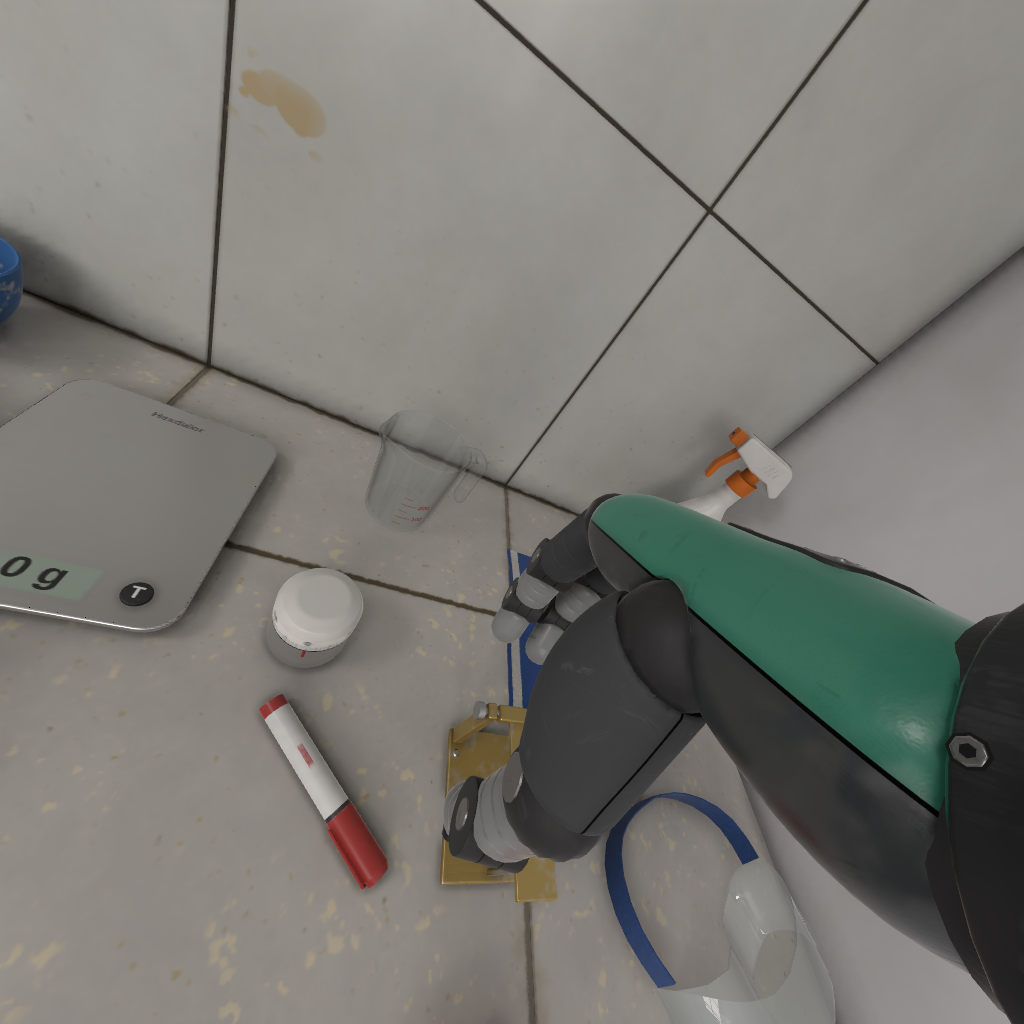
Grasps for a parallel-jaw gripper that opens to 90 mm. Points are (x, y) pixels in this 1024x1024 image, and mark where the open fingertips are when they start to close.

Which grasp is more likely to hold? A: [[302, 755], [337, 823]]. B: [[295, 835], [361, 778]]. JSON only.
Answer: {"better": "B", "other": "too_narrow"}

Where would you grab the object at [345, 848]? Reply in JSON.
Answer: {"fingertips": [[291, 811], [344, 765]]}

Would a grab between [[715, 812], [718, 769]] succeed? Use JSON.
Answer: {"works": false, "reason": "misses"}

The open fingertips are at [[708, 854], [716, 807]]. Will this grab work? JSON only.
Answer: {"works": true}

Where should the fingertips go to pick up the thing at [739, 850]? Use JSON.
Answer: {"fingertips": [[696, 840], [698, 788]]}

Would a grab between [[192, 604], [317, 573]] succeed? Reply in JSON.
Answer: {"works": false, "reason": "slips"}

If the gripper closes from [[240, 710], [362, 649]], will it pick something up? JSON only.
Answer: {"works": false, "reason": "slips"}

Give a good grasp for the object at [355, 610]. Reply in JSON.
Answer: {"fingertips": [[259, 602], [365, 634]]}

